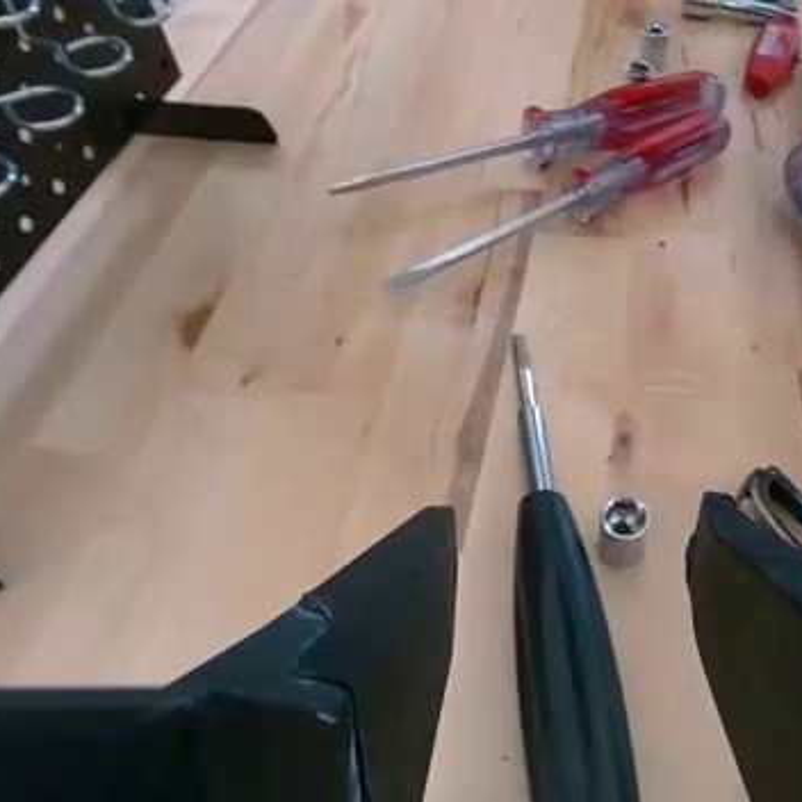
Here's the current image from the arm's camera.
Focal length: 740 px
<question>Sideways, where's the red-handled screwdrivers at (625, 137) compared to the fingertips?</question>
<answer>48 mm right.</answer>
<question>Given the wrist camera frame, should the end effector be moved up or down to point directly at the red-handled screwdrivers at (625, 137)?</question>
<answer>Up.</answer>
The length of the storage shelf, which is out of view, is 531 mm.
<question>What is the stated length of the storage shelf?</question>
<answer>531 mm</answer>
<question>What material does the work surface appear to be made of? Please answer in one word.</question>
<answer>Wood</answer>
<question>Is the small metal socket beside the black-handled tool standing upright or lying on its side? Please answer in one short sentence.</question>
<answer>The socket is standing upright.</answer>
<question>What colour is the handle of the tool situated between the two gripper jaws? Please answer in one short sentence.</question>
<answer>The handle is black.</answer>
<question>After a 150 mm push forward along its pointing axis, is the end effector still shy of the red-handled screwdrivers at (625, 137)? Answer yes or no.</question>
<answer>Yes.</answer>
